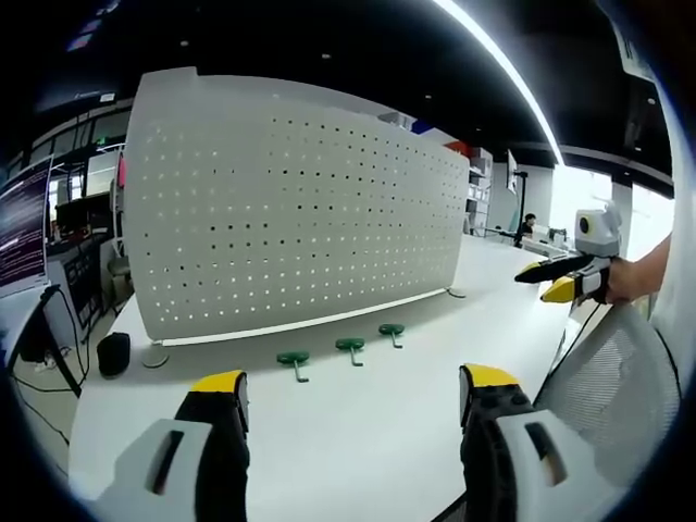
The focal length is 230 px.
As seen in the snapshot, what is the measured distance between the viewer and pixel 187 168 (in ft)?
0.738

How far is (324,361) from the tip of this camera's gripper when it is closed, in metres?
0.206

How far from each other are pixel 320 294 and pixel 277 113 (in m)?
0.299

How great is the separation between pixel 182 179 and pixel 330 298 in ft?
1.013

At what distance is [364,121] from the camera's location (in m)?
0.336

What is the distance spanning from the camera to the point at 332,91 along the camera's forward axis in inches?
98.41

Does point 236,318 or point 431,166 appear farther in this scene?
point 431,166

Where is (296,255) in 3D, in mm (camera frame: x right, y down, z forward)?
(-85, -16, 349)

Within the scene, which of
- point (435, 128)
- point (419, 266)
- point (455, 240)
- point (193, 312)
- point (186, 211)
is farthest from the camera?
point (435, 128)

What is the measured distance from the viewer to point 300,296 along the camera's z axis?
14.69 inches

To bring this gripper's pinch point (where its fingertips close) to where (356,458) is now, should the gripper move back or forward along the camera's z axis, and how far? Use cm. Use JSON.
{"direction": "forward", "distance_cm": 4.0}

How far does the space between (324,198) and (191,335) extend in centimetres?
30.5

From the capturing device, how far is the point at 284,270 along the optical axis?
345 millimetres

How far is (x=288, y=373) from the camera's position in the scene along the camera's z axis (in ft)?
0.902

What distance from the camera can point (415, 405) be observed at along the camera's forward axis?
0.235m

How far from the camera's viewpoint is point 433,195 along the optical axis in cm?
47.2

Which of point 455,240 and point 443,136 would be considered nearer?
point 455,240

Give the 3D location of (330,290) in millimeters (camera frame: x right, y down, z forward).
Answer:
(-38, 45, 401)

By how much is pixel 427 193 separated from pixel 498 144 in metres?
5.207

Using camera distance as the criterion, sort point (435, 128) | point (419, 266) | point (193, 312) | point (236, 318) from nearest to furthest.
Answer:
point (193, 312)
point (236, 318)
point (419, 266)
point (435, 128)

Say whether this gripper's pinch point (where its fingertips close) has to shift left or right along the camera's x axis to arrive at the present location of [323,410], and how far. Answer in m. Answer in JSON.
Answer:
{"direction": "left", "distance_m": 0.029}

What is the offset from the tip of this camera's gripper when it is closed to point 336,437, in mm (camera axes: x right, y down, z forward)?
(-13, 126, 63)

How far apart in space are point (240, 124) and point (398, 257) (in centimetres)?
37.5

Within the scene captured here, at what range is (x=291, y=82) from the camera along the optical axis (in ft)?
7.197

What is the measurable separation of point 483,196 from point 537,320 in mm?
4780

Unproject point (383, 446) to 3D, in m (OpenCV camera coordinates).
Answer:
(0.032, 0.184, 0.179)

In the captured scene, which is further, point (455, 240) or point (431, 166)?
point (455, 240)
